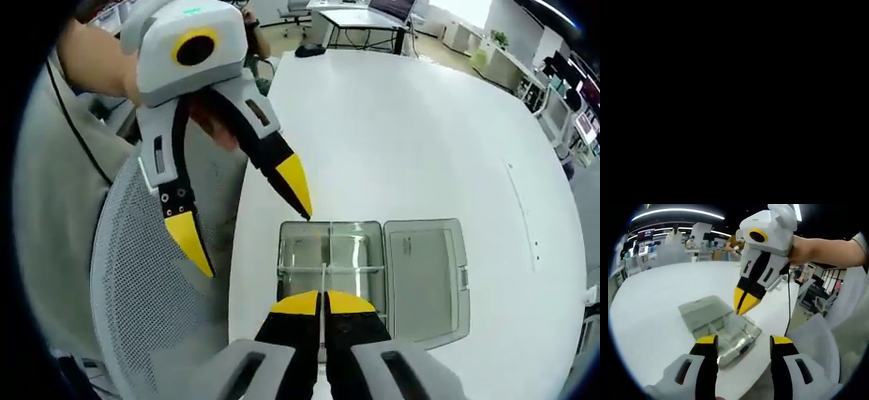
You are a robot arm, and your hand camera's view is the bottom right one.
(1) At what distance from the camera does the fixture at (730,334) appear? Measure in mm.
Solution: 256 mm.
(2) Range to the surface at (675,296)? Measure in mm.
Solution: I'd estimate 323 mm.
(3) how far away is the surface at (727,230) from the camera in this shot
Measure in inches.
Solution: It's 135.5 in away.
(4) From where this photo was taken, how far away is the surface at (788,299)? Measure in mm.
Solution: Approximately 631 mm.
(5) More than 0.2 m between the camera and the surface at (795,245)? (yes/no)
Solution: no
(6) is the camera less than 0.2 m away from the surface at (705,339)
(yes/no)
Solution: yes
